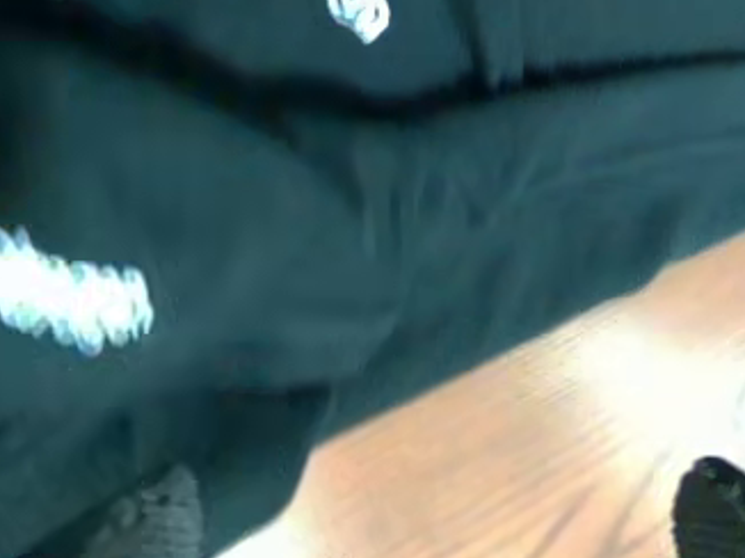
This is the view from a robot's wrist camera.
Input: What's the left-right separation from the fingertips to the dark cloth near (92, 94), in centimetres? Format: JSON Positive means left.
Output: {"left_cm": 6.7}
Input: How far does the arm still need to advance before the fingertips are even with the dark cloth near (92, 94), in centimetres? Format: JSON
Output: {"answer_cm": 7.1}
